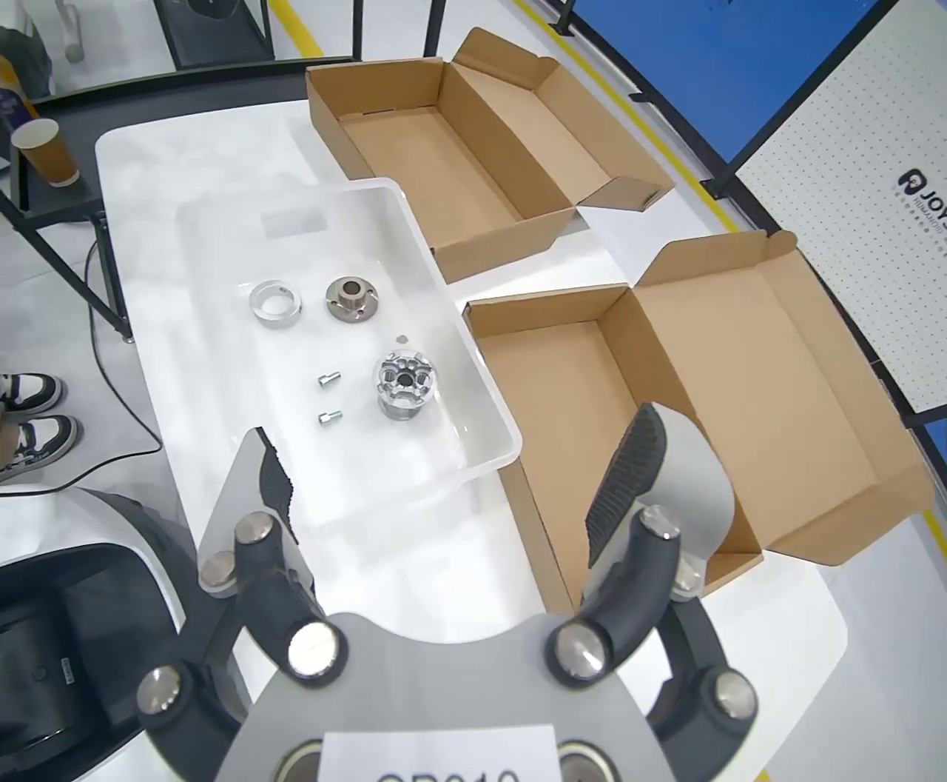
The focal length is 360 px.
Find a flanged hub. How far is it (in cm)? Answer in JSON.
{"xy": [350, 298], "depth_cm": 37.2}
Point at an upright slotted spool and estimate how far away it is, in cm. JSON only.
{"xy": [401, 385], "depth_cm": 31.2}
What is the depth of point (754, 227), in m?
1.665
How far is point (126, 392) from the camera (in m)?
0.902
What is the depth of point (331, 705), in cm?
4.8
